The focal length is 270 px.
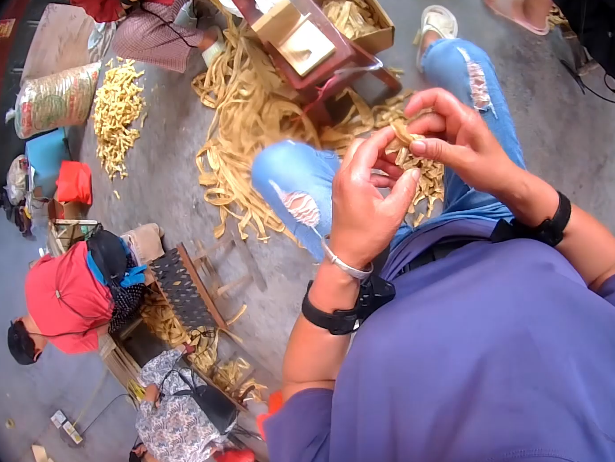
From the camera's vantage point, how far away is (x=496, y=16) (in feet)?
1.669

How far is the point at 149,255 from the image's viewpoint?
1172mm

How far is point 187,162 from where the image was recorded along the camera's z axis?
3.654ft

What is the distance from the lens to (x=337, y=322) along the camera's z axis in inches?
11.12

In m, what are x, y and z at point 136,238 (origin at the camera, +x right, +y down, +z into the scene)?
(-0.805, 0.031, 1.094)

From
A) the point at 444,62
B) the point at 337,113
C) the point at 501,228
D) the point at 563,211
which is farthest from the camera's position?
the point at 337,113

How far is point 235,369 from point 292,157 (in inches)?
57.50

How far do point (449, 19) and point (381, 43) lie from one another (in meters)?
0.315

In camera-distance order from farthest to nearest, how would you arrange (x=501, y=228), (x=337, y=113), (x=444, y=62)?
(x=337, y=113), (x=444, y=62), (x=501, y=228)

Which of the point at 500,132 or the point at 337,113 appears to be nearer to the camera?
the point at 500,132

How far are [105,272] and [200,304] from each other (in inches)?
18.73

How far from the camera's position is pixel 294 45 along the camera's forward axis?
1.914ft

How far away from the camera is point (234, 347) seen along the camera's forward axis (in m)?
1.421

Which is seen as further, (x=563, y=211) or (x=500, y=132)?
(x=500, y=132)

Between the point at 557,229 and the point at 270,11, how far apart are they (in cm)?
49.3

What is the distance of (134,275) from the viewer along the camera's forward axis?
103.2 centimetres

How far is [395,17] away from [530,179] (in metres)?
0.794

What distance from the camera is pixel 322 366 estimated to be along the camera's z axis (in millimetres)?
298

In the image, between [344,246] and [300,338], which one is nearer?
[344,246]

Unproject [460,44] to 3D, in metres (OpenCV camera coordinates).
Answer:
(0.202, -0.267, 0.271)

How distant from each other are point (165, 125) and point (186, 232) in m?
0.533

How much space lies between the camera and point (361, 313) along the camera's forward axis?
29.7 centimetres

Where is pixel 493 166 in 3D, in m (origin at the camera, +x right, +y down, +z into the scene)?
(0.167, -0.061, 0.201)
